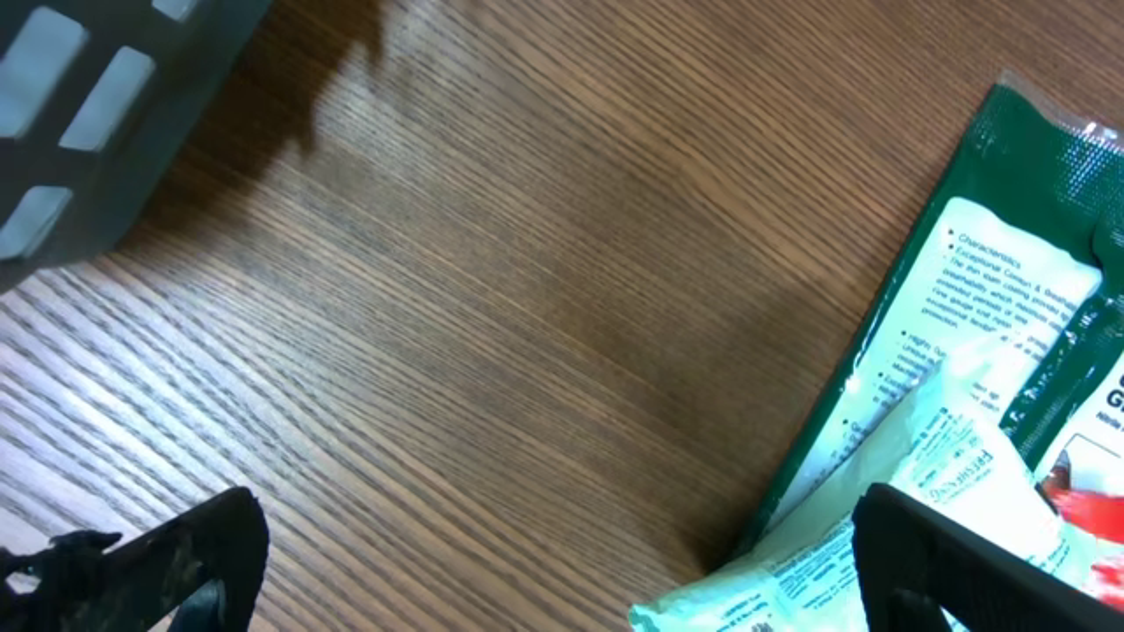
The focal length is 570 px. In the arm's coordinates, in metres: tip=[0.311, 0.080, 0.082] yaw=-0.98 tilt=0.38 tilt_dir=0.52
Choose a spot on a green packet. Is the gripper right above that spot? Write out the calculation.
Green packet: pixel (1008, 264)
Spot straight below the gripper: (553, 398)
Offset right in the image: about 0.142 m
Offset up in the image: about 0.046 m
Image right, in the arm's axes = (cos(yaw), sin(yaw)) = (cos(-0.98), sin(-0.98)) = (0.557, -0.830)
Image up, in the arm's axes = (-sin(yaw), cos(yaw)) = (0.830, 0.557)
Move = offset right * image right + offset up * image up = 0.142 * (0.557, -0.830) + 0.046 * (0.830, 0.557) = (0.117, -0.092) m
Target = tip + move = (0.311, 0.080) + (0.117, -0.092) = (0.428, -0.012) m
Distance to move = sqrt(0.117^2 + (-0.092)^2) = 0.149 m
Lined up (within 0.02 m)? 0.149 >= 0.02, so no
